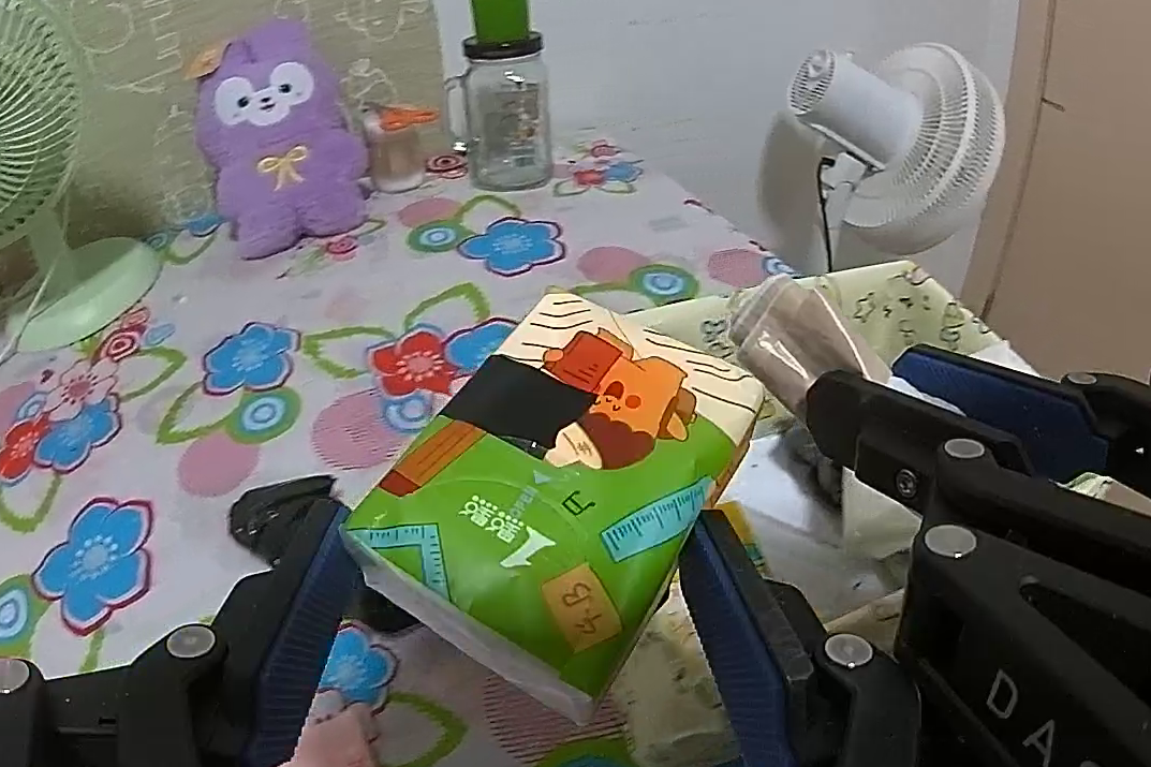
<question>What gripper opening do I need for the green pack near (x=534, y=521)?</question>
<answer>5.0 cm</answer>
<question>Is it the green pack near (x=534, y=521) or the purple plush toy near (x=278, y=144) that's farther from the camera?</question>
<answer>the purple plush toy</answer>
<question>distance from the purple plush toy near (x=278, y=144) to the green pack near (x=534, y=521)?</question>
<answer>50.3 cm</answer>
